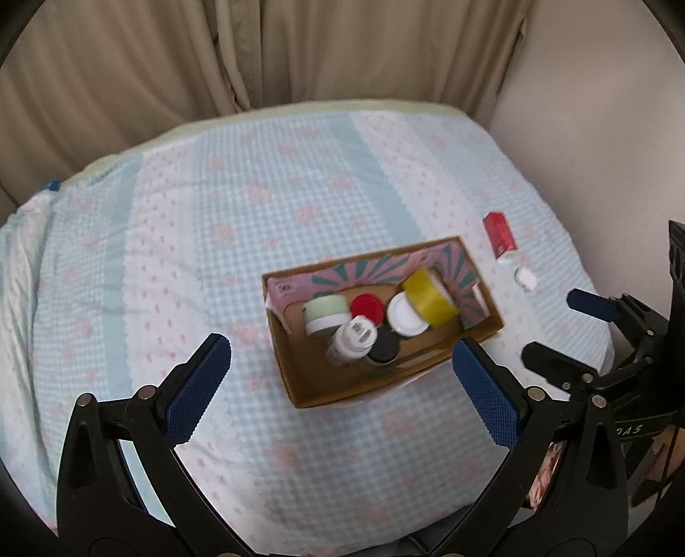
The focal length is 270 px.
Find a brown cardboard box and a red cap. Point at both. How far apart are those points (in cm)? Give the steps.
Brown cardboard box: pixel (312, 381), depth ~ 37.9 cm
Red cap: pixel (369, 306), depth ~ 41.1 cm
Difference in the image plane ~ 14.5 cm
Depth difference = 41.1 - 37.9 = 3.2 cm
Distance = sqrt(difference in the image plane**2 + depth difference**2) = sqrt(14.5**2 + 3.2**2) = 14.8 cm
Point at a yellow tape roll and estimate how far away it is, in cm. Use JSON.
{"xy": [431, 300], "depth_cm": 37.3}
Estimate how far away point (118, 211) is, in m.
0.49
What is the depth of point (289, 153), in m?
0.63
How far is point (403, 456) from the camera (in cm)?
33.1
